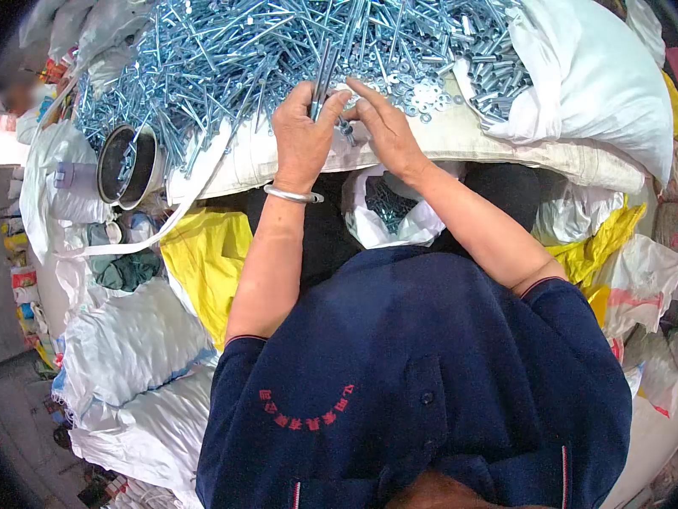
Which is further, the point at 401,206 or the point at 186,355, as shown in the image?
the point at 401,206

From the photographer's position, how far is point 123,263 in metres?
0.631

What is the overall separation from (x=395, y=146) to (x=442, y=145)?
0.433 ft

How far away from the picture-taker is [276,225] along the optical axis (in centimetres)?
29.1

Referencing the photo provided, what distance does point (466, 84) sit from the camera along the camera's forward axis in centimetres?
32.8

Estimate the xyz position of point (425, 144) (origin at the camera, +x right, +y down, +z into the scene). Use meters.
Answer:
(0.135, -0.173, 0.370)

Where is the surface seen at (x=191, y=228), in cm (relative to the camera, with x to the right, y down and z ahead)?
(-38.7, -6.7, 60.5)

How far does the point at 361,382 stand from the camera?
0.210 meters

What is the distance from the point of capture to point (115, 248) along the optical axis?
593 mm

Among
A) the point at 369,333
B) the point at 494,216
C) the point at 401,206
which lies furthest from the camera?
the point at 401,206

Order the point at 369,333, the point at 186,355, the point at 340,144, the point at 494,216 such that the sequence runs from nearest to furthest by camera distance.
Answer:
the point at 369,333 < the point at 494,216 < the point at 340,144 < the point at 186,355

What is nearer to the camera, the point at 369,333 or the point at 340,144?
the point at 369,333

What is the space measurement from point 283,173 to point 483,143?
311mm

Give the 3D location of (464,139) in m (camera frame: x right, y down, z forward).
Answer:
(0.197, -0.183, 0.350)

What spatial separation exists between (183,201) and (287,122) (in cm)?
34.6

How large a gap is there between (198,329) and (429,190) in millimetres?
713

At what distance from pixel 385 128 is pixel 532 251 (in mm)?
238

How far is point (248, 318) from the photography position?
30.2 cm

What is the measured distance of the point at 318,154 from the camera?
0.880 ft

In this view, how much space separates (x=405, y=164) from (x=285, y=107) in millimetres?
155

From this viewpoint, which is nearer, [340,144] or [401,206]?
[340,144]

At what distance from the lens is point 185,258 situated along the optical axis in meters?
0.570

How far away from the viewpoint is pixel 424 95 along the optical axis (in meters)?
0.347
